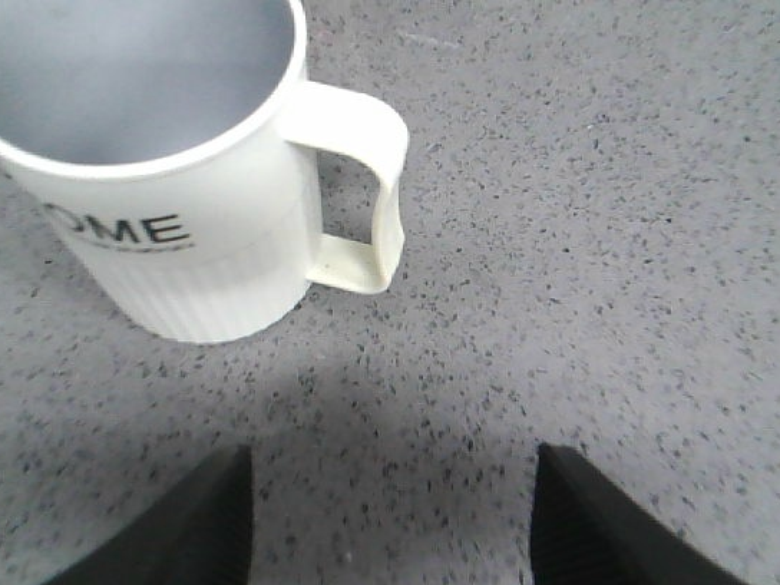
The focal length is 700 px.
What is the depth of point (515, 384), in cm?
22.7
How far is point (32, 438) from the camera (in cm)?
21.8
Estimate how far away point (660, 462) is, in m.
0.218
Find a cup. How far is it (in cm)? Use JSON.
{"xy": [139, 189], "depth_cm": 15.5}
